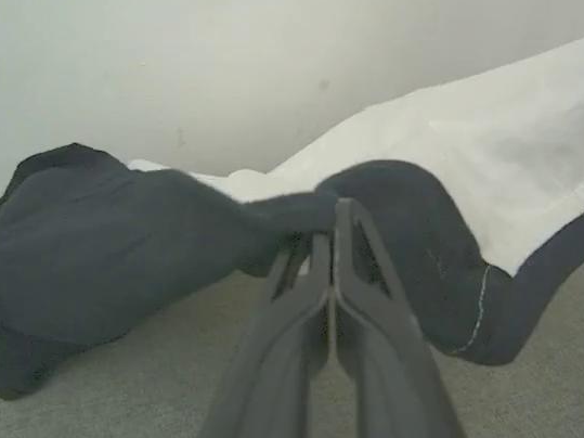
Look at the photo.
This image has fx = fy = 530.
1. Can you tell how far the spot at (221, 91) is from the camera in cm? Roughly is fine.
Around 39 cm
2. Nearer to camera: the spot at (394, 37), or the T-shirt at (527, 143)?
The T-shirt at (527, 143)
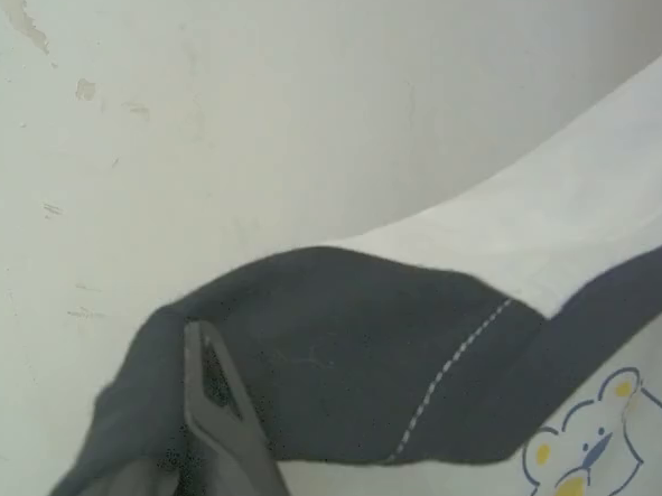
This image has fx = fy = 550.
3. Can you tell how far the spot at (173, 146) is from the camera in cm? Roughly is fine.
Around 36 cm
4. Nearer to camera: the spot at (39, 482), or the spot at (62, 58)?
The spot at (62, 58)
